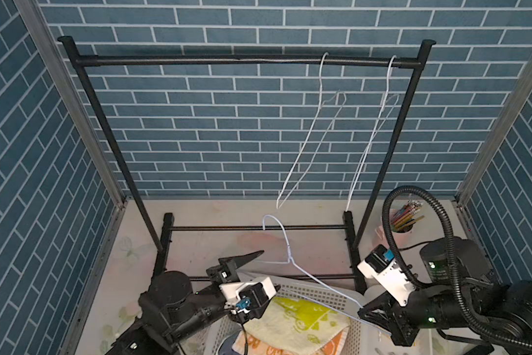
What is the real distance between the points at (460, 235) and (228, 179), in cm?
78.2
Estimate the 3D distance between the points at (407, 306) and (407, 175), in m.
0.758
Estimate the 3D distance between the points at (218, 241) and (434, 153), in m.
0.731
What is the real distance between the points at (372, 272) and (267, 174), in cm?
70.4
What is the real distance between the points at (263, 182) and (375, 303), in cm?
72.9
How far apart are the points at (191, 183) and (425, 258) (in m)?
0.918
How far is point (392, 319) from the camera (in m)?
0.532
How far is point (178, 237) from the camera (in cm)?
113.0
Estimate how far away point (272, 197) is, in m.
1.280
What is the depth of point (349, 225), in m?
1.140
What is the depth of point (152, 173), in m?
1.184
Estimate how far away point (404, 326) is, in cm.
54.0
